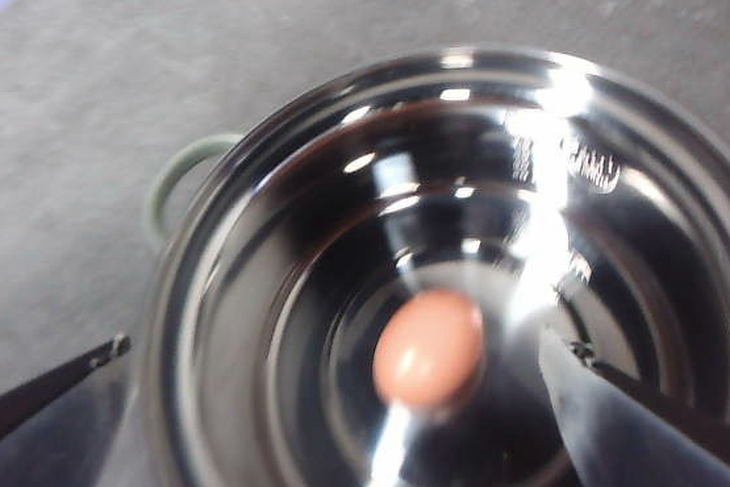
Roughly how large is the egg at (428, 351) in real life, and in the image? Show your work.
Real size ≈ 5.1 cm
Endpoints: (428, 291), (428, 407)
Size in the image = 407 - 291 = 116 px
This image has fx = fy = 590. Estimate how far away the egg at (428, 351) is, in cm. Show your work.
Depth = focal length × real size / size in the image = 590 × 5.1 / 116 = 25.9 cm
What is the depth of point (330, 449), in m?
0.29
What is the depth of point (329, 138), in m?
0.26
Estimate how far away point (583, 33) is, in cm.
41.8
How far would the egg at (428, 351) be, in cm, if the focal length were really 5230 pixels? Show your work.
Depth = focal length × real size / size in the image = 5230 × 5.1 / 116 = 229.9 cm
